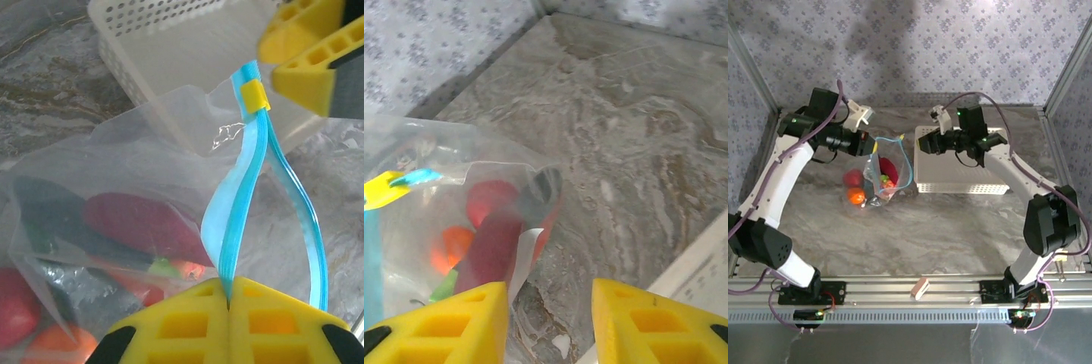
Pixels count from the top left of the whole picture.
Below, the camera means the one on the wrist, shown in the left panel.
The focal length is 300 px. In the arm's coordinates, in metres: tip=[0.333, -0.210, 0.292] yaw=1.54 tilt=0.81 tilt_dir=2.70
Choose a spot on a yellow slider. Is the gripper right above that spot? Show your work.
Yellow slider: at (253, 95)
Where the gripper would land: (141, 276)
Error right in the picture ≈ 0.012 m
Error up in the picture ≈ 0.073 m
Picture right, in the arm's axes = (cos(yaw), sin(yaw)) = (cos(1.54), sin(1.54)) = (0.031, 1.000)
Picture up, in the arm's axes = (-sin(yaw), cos(yaw)) = (-1.000, 0.031)
Move = error right × picture right + error up × picture up = 0.012 × (0.031, 1.000) + 0.073 × (-1.000, 0.031) = (-0.073, 0.014) m
New position = tip + move = (0.333, -0.210) + (-0.073, 0.014) = (0.260, -0.196) m
Distance to move = √((-0.073)² + 0.014²) = 0.074 m
Lined up (within 0.02 m)? 0.074 ≥ 0.02, so no
